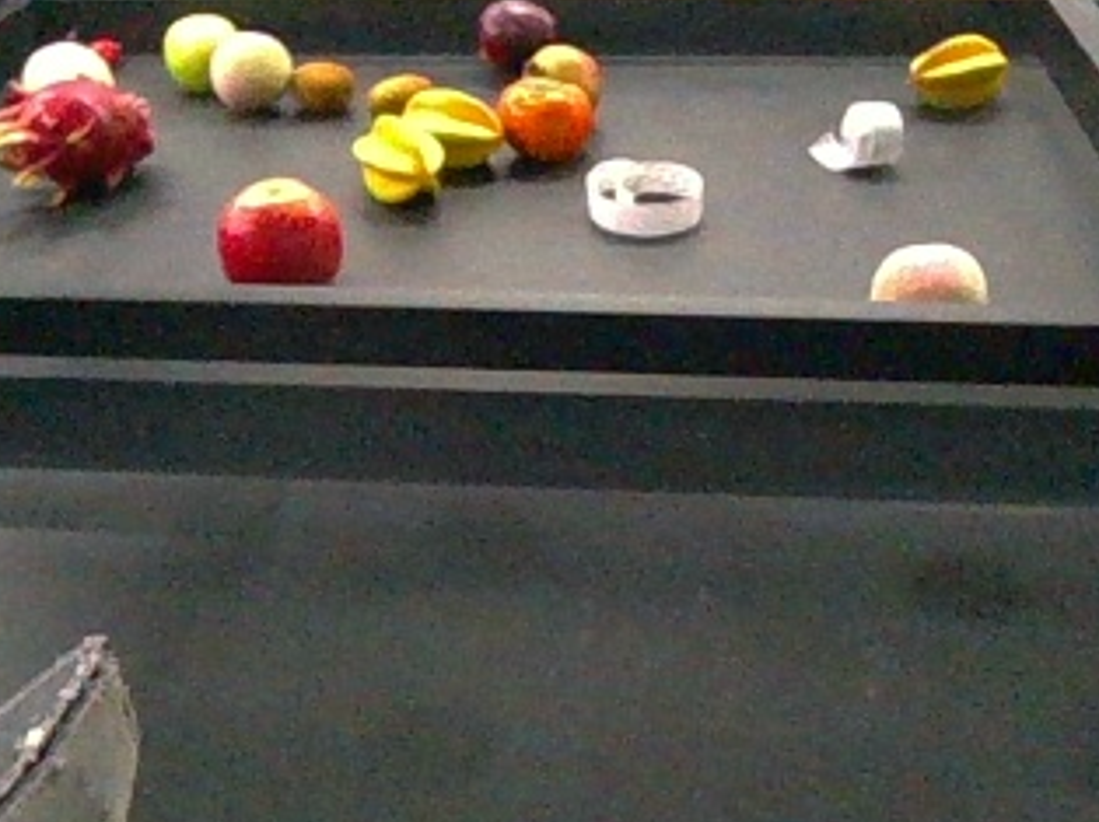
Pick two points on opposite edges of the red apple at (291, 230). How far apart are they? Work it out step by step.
True span ~ 9.2 cm
Edges: (218, 230), (341, 230)
Span in pixels = 341 - 218 = 123 px
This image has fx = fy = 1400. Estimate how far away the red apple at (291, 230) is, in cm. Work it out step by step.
Distance = focal length * true span / span in pixels = 1400 * 9.2 / 123 = 104.7 cm
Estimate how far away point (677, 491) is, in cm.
84.0
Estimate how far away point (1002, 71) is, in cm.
134.7
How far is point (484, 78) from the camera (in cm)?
149.5
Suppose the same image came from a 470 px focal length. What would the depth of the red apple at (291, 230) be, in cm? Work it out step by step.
Distance = focal length * true span / span in pixels = 470 * 9.2 / 123 = 35.2 cm
